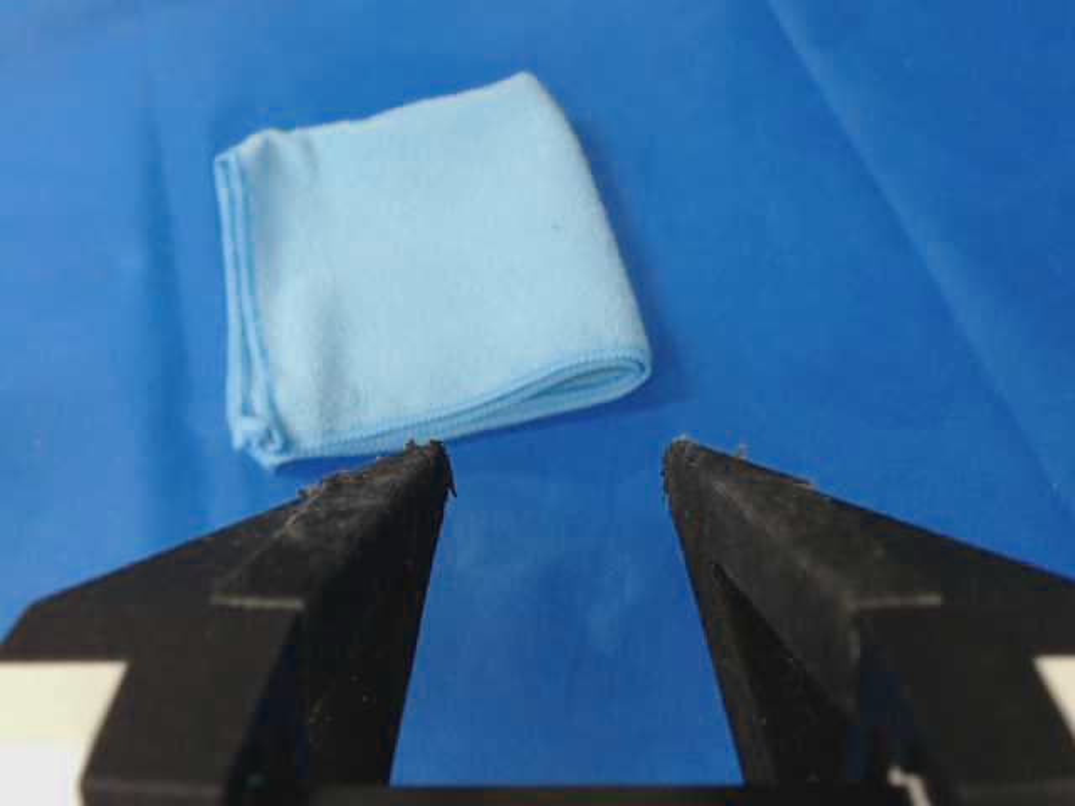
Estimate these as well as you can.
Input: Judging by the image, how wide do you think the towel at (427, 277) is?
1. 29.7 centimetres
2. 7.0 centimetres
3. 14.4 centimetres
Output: 3
